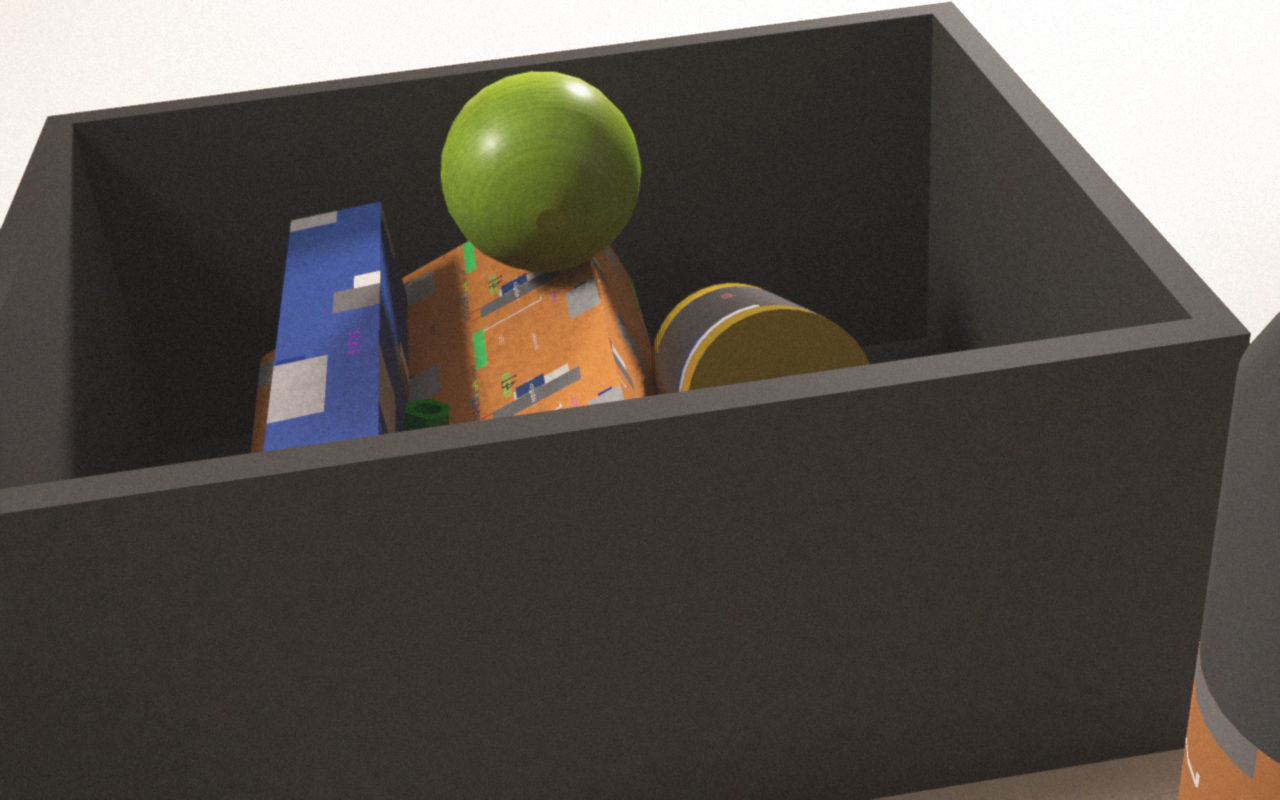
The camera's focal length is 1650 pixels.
**Question:** What's the camera's distance to the surface at (254, 85)?
[1] 48.3 centimetres
[2] 75.7 centimetres
[3] 118.7 centimetres
[4] 186.0 centimetres
**Answer:** 3

**Question:** What's the camera's distance to the nut located at (426, 414)?
[1] 60.8 centimetres
[2] 85.6 centimetres
**Answer:** 1

**Question:** What's the camera's distance to the surface at (505, 440)?
[1] 47.4 centimetres
[2] 86.2 centimetres
[3] 26.1 centimetres
[4] 14.4 centimetres
**Answer:** 1

**Question:** What's the camera's distance to the surface at (149, 168)?
[1] 71.8 centimetres
[2] 33.4 centimetres
**Answer:** 1

**Question:** What's the camera's distance to the surface at (154, 92)?
[1] 119.1 centimetres
[2] 175.4 centimetres
**Answer:** 1

**Question:** What's the camera's distance to the surface at (216, 19)?
[1] 278.0 centimetres
[2] 588.6 centimetres
[3] 131.3 centimetres
**Answer:** 3

